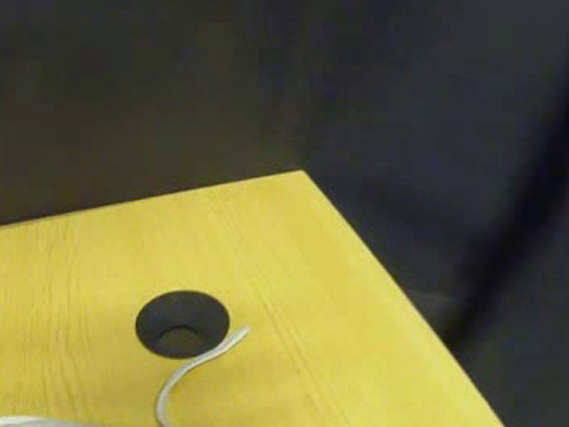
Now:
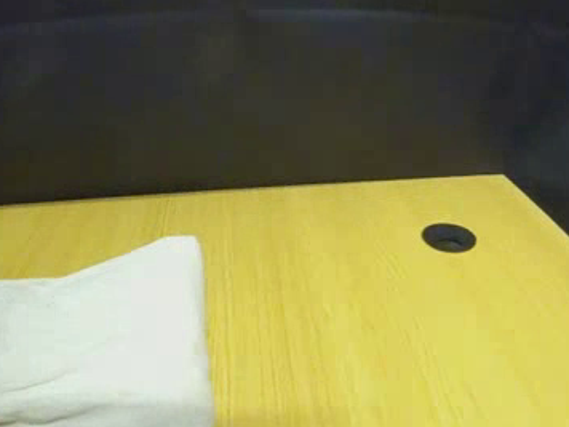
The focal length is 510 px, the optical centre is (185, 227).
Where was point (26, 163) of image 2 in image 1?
[26, 147]
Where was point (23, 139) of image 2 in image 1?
[25, 103]
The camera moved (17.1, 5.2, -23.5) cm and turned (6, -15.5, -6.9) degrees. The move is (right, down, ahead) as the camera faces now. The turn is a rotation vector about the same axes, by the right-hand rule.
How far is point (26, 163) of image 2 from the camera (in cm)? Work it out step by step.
In image 1: (26, 147)
Lens distortion: too large to triangulate
Estimated depth ≈ 55.3 cm
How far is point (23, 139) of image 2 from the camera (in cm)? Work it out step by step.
In image 1: (25, 103)
Lens distortion: too large to triangulate
Estimated depth ≈ 52.9 cm
